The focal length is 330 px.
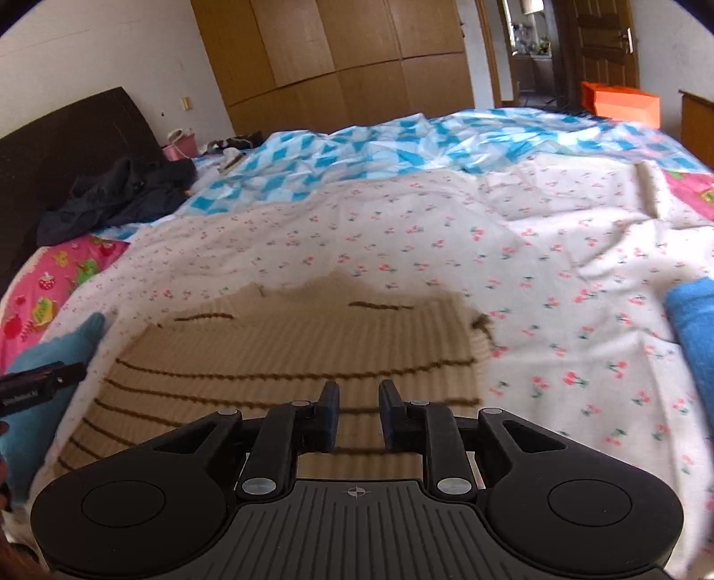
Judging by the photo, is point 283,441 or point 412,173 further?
point 412,173

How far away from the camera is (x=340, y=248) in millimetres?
407

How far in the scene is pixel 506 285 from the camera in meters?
0.291

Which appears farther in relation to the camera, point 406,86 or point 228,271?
point 406,86

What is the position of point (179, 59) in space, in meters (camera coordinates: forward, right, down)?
(1.421, -1.116, -1.553)

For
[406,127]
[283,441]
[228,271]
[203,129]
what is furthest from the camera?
[203,129]

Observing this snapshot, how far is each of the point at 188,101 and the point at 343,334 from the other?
83.28 inches

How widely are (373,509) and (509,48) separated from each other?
433.5 cm

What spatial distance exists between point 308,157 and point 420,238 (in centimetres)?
60.5

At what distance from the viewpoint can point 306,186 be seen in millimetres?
655

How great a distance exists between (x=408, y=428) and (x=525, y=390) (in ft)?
0.539

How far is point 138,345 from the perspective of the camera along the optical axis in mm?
333

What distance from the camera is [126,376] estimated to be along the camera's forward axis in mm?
292

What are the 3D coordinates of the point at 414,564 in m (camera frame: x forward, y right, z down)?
(0.038, 0.009, 0.038)

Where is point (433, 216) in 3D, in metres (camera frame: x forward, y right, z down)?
(0.380, 0.091, -0.109)

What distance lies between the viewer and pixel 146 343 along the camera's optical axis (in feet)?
1.102

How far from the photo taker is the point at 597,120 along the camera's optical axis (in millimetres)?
657

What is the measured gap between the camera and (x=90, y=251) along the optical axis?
2.026 feet

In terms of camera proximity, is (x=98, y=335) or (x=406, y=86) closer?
(x=98, y=335)

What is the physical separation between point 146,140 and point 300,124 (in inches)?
45.87

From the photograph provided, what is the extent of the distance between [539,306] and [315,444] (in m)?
0.242

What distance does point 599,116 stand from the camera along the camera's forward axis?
0.693 m

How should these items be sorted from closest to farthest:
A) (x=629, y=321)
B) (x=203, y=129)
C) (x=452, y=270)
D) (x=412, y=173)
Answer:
1. (x=629, y=321)
2. (x=452, y=270)
3. (x=412, y=173)
4. (x=203, y=129)
